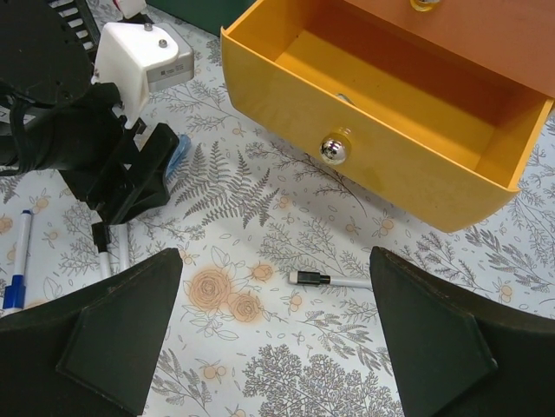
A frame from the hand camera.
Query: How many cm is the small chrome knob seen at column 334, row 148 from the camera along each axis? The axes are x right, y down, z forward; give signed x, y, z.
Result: (4.0, -4.6, 24.4)
